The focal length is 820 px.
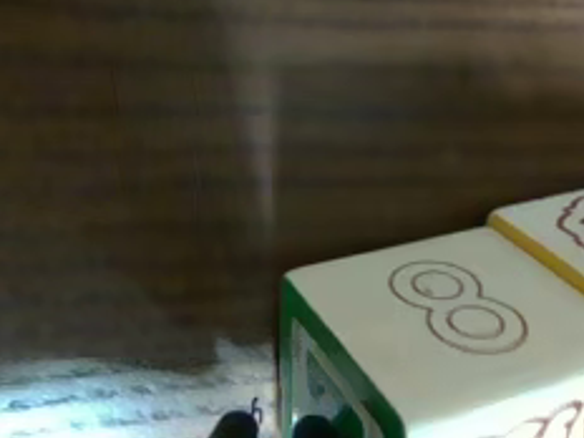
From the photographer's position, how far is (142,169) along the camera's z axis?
9.1 cm

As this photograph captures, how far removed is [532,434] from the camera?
3.43 inches

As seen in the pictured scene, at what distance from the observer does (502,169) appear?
11.1cm

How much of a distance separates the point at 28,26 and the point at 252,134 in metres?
0.028

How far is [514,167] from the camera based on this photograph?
112 mm

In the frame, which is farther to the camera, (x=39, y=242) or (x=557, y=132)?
(x=557, y=132)

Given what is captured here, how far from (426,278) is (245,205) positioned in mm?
24

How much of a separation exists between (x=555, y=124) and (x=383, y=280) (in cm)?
3.4

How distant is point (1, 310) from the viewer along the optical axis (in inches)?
3.59

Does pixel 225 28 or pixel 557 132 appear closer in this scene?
pixel 225 28

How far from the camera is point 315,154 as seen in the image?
9.9cm

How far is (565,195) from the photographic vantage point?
0.374ft

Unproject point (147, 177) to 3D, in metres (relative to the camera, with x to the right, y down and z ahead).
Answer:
(-0.016, -0.005, 0.092)

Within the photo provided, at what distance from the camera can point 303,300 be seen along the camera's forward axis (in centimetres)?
9.7

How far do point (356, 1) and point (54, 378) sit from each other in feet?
0.186

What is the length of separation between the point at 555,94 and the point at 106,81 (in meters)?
0.060

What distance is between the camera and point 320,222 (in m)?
0.103

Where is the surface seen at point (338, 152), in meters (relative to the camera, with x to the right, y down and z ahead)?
(0.006, -0.008, 0.100)

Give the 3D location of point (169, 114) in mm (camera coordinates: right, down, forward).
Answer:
(-13, -12, 90)
